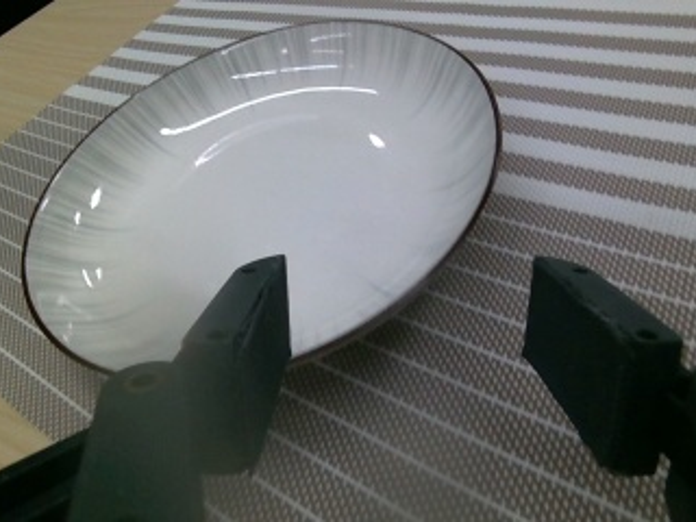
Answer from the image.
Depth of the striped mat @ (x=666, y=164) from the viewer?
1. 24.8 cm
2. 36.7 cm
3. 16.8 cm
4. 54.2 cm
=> 3.
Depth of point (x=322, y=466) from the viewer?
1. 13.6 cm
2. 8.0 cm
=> 1.
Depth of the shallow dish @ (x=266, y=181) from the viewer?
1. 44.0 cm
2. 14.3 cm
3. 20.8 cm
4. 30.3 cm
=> 3.
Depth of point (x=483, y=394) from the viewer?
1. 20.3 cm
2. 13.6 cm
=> 2.
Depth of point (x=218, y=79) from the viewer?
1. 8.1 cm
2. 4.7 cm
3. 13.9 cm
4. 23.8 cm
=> 4.
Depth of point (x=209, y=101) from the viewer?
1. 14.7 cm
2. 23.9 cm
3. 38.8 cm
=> 2.
